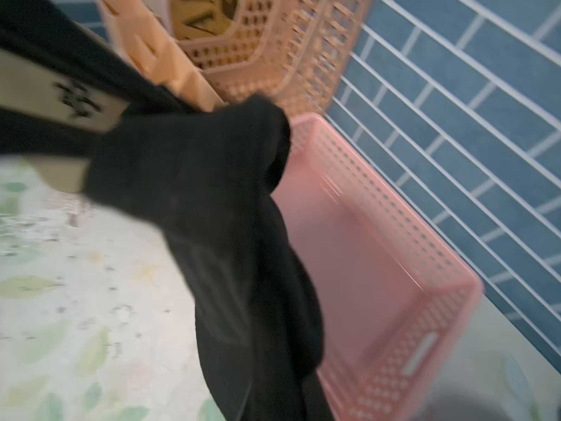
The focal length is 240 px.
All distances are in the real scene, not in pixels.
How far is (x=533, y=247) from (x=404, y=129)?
0.826 ft

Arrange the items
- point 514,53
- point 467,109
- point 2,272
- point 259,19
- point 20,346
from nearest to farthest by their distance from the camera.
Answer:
1. point 20,346
2. point 2,272
3. point 514,53
4. point 467,109
5. point 259,19

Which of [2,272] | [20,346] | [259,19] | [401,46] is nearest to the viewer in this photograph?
[20,346]

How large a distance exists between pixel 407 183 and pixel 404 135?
0.086m

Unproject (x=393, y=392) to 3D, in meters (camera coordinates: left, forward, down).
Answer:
(-0.128, 0.263, 0.193)

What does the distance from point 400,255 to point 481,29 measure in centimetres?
30.2

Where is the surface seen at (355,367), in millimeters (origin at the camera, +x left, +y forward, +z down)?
(-96, 299, 188)

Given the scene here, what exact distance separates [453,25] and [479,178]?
0.672 feet

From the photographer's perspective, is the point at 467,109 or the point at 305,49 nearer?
the point at 467,109

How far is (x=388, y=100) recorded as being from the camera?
0.444 metres

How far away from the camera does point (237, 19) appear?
0.426 m

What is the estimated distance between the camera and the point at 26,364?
23.2cm

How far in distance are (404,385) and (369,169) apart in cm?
27.9

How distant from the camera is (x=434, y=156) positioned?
41.2 centimetres

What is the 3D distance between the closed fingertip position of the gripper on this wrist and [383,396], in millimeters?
255

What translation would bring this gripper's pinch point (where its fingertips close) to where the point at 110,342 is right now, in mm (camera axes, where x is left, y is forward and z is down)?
(189, 162, 84)

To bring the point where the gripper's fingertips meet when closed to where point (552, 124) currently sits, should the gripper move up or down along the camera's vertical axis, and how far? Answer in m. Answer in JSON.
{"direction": "up", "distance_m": 0.150}

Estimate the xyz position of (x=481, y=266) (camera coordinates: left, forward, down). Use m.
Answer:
(-0.347, 0.408, 0.090)

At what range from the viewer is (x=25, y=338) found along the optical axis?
0.242 meters

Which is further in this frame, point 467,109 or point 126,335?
point 467,109

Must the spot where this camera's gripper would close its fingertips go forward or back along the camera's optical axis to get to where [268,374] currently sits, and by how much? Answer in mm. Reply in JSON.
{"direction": "back", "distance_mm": 33}

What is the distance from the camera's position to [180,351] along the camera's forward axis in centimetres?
26.6

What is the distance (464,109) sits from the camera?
1.171 feet

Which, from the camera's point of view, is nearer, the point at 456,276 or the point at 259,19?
the point at 456,276

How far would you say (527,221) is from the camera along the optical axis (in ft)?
1.116

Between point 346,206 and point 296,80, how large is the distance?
0.770ft

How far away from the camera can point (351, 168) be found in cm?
41.9
